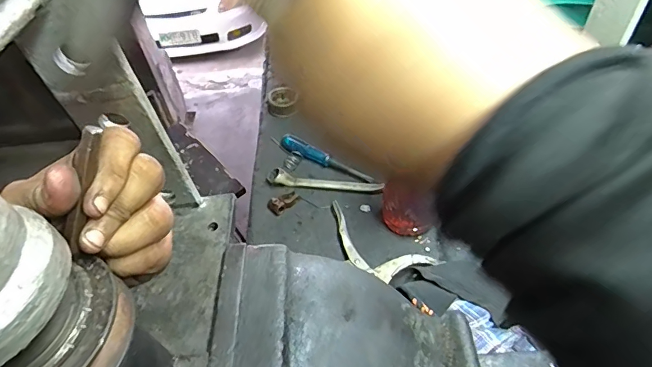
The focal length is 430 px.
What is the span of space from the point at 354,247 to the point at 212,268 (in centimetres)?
33.4

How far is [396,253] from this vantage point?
623 millimetres

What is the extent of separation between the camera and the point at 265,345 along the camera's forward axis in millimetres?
274

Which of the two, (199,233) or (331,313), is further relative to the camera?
(199,233)

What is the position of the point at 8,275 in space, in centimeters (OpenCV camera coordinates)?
(-11.0, 3.2, 15.0)

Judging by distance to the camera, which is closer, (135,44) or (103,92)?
(103,92)

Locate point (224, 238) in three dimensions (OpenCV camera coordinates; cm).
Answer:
(-8.0, 4.3, 34.0)

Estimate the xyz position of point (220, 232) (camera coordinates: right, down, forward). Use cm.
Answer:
(-8.4, 3.9, 34.4)

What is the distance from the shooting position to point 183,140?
131.7 centimetres

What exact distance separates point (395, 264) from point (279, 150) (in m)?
0.328

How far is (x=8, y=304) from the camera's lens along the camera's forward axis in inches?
5.87

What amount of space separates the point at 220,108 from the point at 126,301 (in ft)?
6.949

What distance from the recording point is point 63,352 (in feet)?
0.586

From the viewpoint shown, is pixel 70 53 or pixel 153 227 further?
pixel 70 53

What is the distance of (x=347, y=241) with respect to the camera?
2.070ft

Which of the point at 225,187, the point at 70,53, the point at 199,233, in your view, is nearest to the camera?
the point at 70,53

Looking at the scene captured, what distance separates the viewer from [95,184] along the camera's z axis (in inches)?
7.71

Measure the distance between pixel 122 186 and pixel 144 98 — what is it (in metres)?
0.093

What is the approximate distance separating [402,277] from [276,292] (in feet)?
0.928

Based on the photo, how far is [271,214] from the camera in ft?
2.288

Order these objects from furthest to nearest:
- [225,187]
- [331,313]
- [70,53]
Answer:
[225,187] > [331,313] > [70,53]

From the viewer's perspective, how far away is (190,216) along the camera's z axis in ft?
1.168

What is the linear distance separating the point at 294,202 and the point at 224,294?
0.414m
